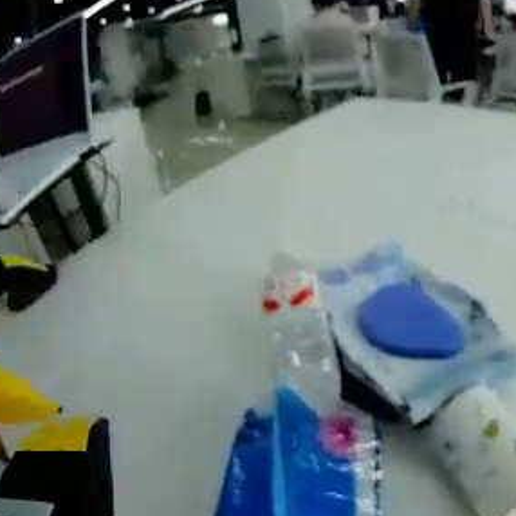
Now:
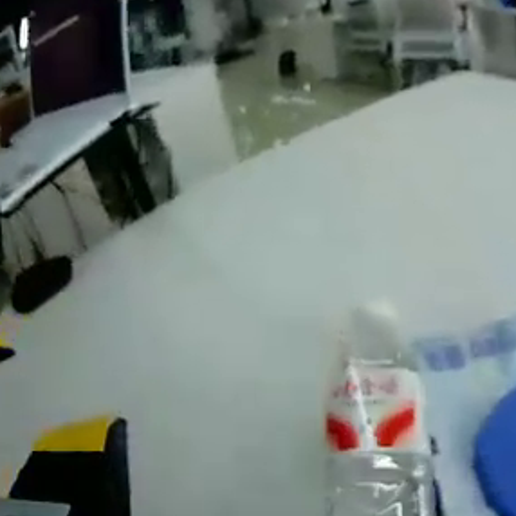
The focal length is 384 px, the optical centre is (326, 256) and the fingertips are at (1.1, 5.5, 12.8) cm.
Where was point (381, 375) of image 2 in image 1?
[291, 274]
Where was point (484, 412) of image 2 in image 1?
[362, 300]
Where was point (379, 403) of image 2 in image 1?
[291, 288]
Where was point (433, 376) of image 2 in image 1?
[329, 288]
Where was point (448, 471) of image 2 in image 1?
[342, 329]
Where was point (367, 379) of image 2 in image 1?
[282, 278]
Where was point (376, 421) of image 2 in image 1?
[289, 294]
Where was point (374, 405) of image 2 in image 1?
[288, 289]
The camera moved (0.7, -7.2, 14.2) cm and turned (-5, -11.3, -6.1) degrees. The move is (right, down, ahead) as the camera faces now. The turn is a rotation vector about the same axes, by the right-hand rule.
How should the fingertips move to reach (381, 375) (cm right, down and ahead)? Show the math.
In image 1: (291, 274)
Lens distortion: small
Without the rotation = (291, 274) rotated by (5, 11.3, 6.1) degrees = (367, 241)
Parallax in y = 241 − 375 = -134 px
Pixels from centre = 241 − 256 = -15 px
Depth = (focal length × move down − pixels from centre × move ahead) ÷ parallax = (384 × (-7.2) − (-15) × 14.2) ÷ (-134) = (-2764.8 − (-213)) ÷ (-134) = -2551.8 ÷ (-134) = 19.0 cm
Right of the camera ≈ 2.8 cm
Down from the camera ≈ 6.2 cm
Offset = (right, down, depth) − fingertips = (2.8, 6.2, 19.0) − (1.1, 5.5, 12.8) = (1.7, 0.7, 6.2) cm
Would closing now pinch that exact spot? no
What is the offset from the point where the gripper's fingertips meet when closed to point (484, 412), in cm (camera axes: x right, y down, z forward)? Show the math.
In image 1: (362, 300)
Lens distortion: too large to triangulate
Depth ≈ 19.7 cm
Right of the camera ≈ 9.2 cm
Down from the camera ≈ 9.1 cm
Offset = (right, down, depth) − fingertips = (9.2, 9.1, 19.7) − (1.1, 5.5, 12.8) = (8.1, 3.6, 6.9) cm
Would closing now pinch that exact spot? no
